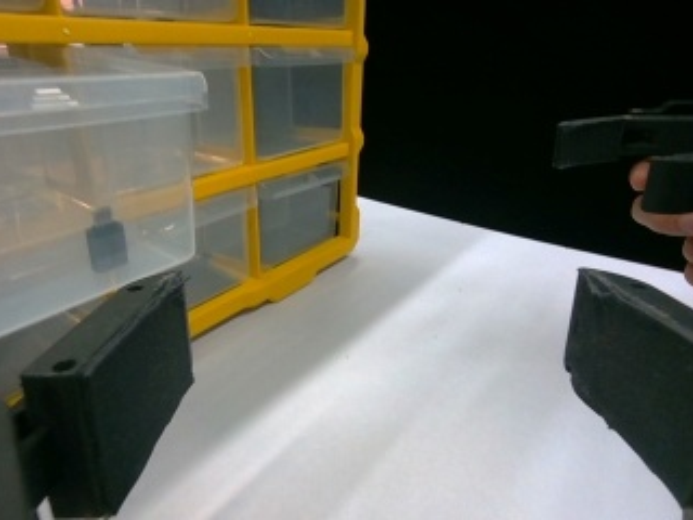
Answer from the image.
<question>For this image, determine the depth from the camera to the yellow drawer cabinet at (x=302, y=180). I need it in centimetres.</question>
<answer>Close to 39.3 centimetres.</answer>
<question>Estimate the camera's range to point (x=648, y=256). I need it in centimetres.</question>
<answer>101.6 centimetres, roughly.</answer>
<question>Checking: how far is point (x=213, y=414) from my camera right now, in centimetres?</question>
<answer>Looks like 28.5 centimetres.</answer>
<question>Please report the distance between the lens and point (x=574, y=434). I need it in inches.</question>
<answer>That's 11.3 inches.</answer>
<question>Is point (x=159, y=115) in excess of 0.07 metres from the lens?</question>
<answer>yes</answer>
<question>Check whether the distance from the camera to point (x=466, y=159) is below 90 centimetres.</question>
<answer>no</answer>
